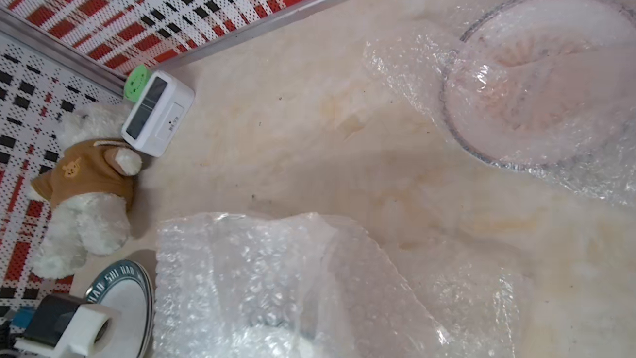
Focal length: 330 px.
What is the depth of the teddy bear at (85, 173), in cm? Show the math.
Physical span ≈ 30.5 cm
Edge pixels: (67, 276), (98, 103)
Span in pixels = √((98 − 67)² + (276 − 103)²) = 176 px
Depth = focal length × physical span / span in pixels = 330 × 30.5 / 176 = 57.2 cm
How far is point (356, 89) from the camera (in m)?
0.434
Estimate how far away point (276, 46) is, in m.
0.541
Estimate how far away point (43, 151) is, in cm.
67.7
